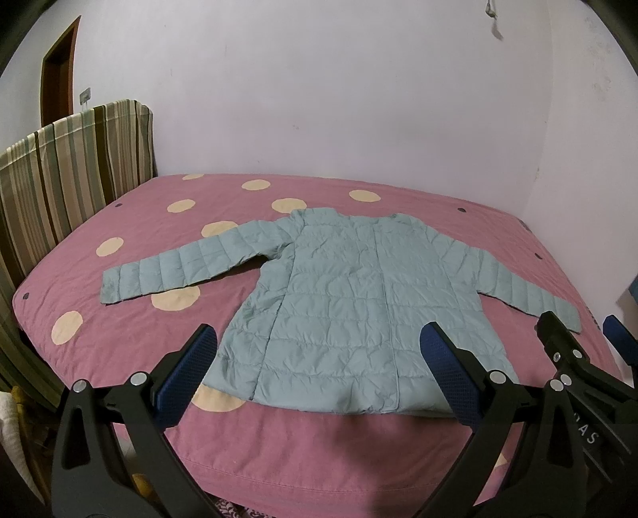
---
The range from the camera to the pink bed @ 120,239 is 22.9 inches.
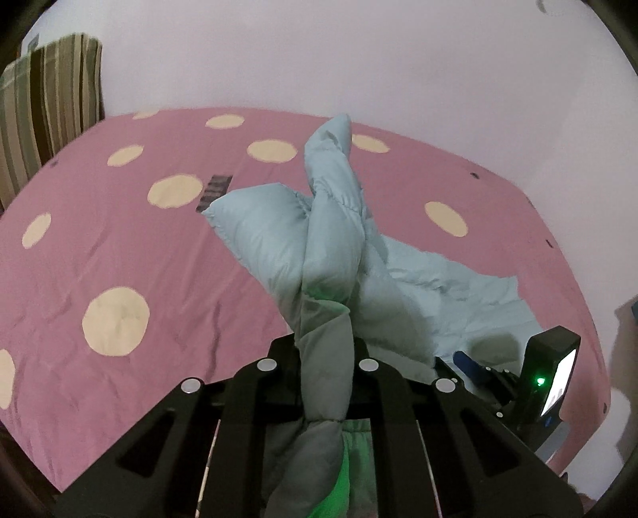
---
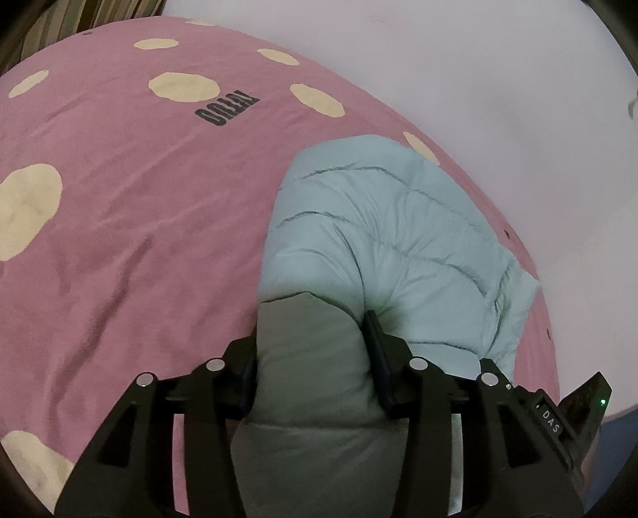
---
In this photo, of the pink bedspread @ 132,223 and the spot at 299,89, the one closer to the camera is the pink bedspread @ 132,223.
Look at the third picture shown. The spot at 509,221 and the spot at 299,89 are 30.5 inches apart.
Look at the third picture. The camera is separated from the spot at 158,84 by 8.4 inches.
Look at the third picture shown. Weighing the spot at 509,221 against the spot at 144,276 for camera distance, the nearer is the spot at 144,276.
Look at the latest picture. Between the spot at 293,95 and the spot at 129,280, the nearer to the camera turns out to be the spot at 129,280.
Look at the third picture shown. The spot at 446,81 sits 18.3 inches from the camera.
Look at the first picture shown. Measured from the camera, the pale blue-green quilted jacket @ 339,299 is 16.8 inches away.
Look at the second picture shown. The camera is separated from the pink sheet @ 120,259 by 10.6 inches.
